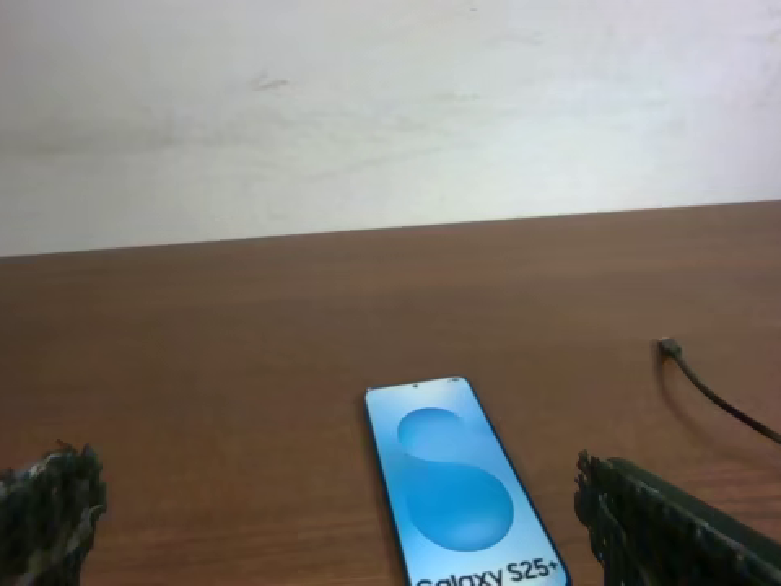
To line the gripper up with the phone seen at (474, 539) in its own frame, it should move 63 mm to the right and 155 mm down.
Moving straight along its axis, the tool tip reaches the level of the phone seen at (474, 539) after 113 mm.
